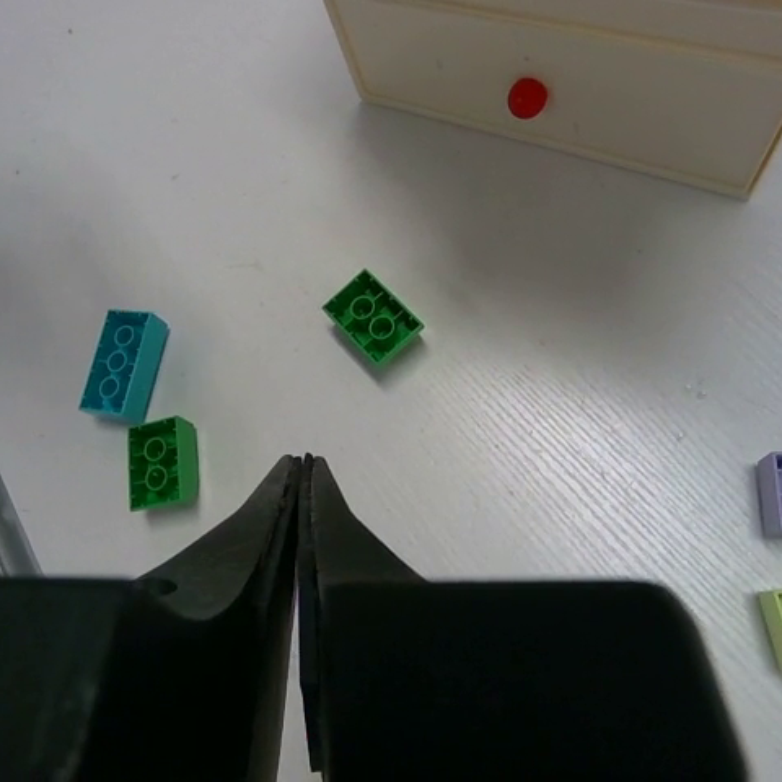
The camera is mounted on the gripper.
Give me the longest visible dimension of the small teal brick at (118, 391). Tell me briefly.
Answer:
About 66 mm, I think.
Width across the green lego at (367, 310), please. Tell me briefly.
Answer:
Somewhere near 32 mm.
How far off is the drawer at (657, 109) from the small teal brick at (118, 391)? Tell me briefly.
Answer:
They're about 311 mm apart.
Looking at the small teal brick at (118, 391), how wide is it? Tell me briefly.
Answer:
Just about 39 mm.
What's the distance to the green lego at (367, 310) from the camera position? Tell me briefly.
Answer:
It's roughly 343 mm from the lens.
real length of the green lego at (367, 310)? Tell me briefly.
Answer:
45 mm end to end.
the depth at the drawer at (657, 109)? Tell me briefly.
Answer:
The camera is 289 mm from the drawer at (657, 109).
